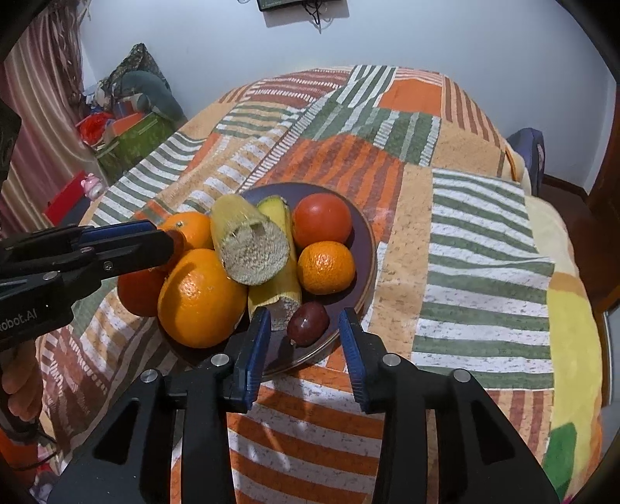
| pixel (192, 116) distance to camera | 126.7 centimeters |
| 3D dist pixel (342, 145) to pixel (429, 145) | 13.3 centimeters |
| pixel (370, 441) distance from viewpoint | 10.2 centimeters |
| spatial distance pixel (224, 286) to pixel (491, 286) | 18.1 centimeters |
| farther target (pixel (269, 64), pixel (491, 286)) | Pixel (269, 64) |
